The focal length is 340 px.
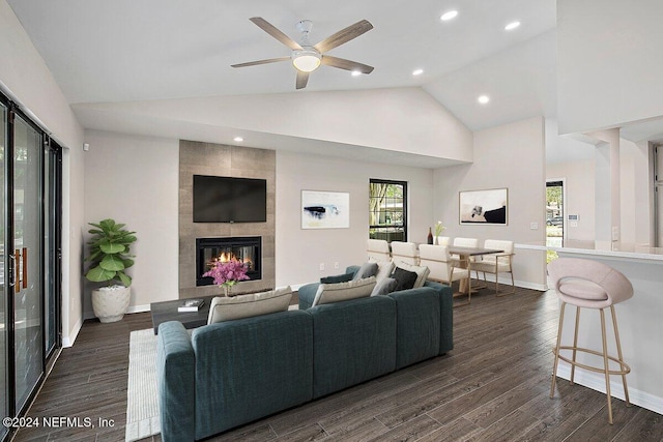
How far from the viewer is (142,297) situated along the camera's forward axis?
4961 mm

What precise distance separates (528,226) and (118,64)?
265 inches

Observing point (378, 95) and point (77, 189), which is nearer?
point (77, 189)

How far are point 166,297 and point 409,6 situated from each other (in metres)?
4.93

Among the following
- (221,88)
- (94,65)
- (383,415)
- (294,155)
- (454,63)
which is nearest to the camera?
(383,415)

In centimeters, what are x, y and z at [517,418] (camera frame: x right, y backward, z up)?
(127, -230, -135)

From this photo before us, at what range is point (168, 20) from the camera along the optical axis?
7.64 ft

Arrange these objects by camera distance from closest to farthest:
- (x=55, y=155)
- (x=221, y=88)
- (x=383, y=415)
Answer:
(x=383, y=415), (x=55, y=155), (x=221, y=88)

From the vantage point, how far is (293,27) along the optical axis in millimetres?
2943

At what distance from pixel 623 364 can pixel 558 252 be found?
90 cm

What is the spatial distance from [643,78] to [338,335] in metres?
3.07

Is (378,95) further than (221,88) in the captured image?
Yes

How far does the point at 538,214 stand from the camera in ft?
20.5

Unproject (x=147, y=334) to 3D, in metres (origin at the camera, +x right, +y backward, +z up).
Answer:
(-2.15, -3.94, -1.33)

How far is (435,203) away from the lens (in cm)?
828

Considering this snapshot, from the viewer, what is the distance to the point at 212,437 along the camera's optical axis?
212 centimetres

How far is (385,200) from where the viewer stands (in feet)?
25.1

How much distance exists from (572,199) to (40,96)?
9955 mm

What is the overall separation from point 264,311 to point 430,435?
1335 millimetres

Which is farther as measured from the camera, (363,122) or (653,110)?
(363,122)

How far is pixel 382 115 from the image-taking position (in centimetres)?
593

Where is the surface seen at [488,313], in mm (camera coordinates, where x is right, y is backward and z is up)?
(2239, -4801, -1315)

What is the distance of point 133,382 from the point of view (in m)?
2.81
